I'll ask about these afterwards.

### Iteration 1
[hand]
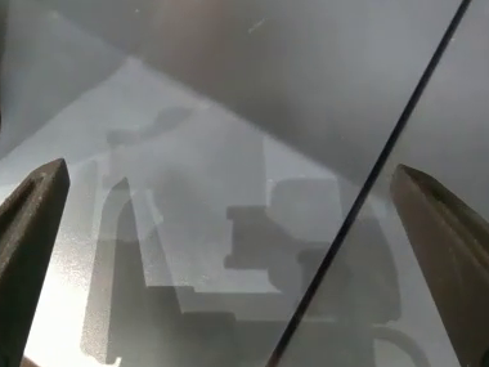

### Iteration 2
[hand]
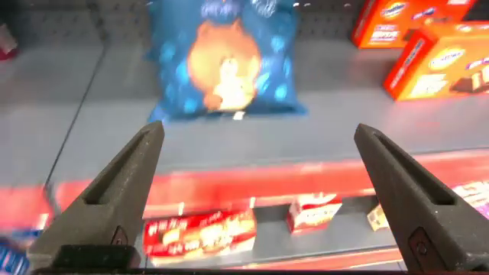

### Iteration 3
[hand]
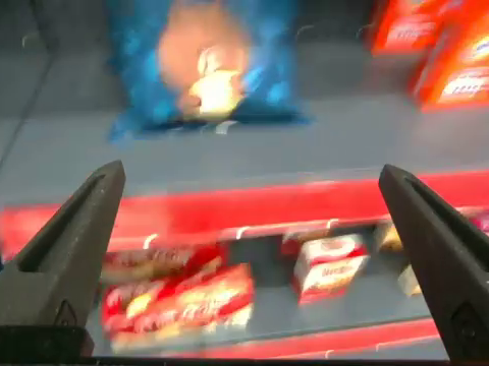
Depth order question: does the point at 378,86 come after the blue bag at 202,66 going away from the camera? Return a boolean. true
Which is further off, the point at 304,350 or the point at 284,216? the point at 304,350
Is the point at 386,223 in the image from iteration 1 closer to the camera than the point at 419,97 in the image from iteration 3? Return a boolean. true
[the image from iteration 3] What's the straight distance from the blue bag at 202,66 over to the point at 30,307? about 0.300 metres
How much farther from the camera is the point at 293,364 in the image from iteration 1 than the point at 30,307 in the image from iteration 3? 0.103 metres
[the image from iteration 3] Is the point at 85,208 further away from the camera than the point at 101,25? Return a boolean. false
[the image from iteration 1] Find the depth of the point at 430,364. about 0.171 metres
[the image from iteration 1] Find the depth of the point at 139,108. about 0.195 metres
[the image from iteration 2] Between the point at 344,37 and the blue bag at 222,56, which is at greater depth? the point at 344,37
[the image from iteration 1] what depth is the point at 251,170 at about 0.191 metres
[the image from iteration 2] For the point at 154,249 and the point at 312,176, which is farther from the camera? the point at 154,249
